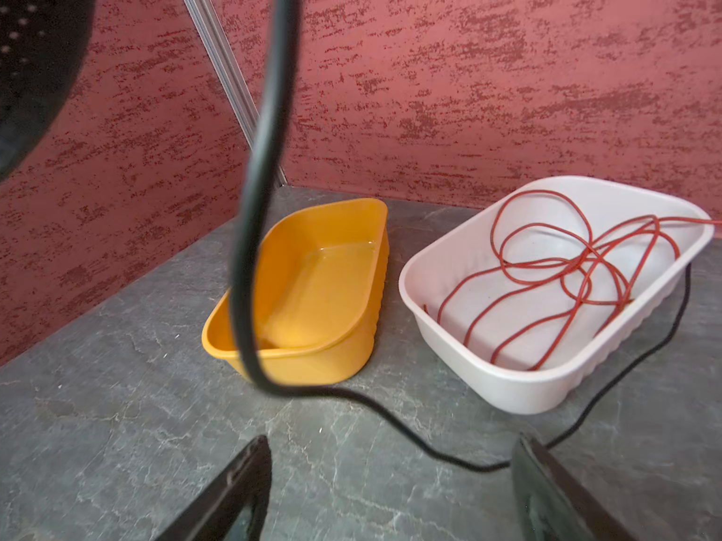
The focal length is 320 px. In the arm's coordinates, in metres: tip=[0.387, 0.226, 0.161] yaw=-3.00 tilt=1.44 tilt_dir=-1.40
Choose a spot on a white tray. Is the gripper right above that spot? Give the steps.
White tray: pixel (521, 392)
Spot straight below the gripper: below the picture
Error right in the picture ≈ 0.067 m
Error up in the picture ≈ 0.076 m
Picture right, in the arm's axes = (cos(yaw), sin(yaw)) = (cos(-3.00), sin(-3.00)) = (-0.990, -0.141)
Picture up, in the arm's axes = (-sin(yaw), cos(yaw)) = (0.141, -0.990)
Move = error right · picture right + error up · picture up = 0.067 · (-0.990, -0.141) + 0.076 · (0.141, -0.990) = (-0.056, -0.085) m
New position = tip + move = (0.387, 0.226) + (-0.056, -0.085) = (0.331, 0.141) m
Distance to move = √((-0.056)² + (-0.085)²) = 0.102 m
Lined up (within 0.02 m)? 0.102 ≥ 0.02, so no
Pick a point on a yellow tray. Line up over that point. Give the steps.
Yellow tray: pixel (324, 249)
Spot straight below the gripper: below the picture
Error right in the picture ≈ -0.120 m
Error up in the picture ≈ 0.362 m
Picture right, in the arm's axes = (cos(yaw), sin(yaw)) = (cos(-3.00), sin(-3.00)) = (-0.990, -0.141)
Picture up, in the arm's axes = (-sin(yaw), cos(yaw)) = (0.141, -0.990)
Move = error right · picture right + error up · picture up = -0.120 · (-0.990, -0.141) + 0.362 · (0.141, -0.990) = (0.170, -0.341) m
New position = tip + move = (0.387, 0.226) + (0.170, -0.341) = (0.557, -0.115) m
Distance to move = √(0.170² + (-0.341)²) = 0.381 m
Lined up before the move (within 0.02 m)? 0.381 ≥ 0.02, so no
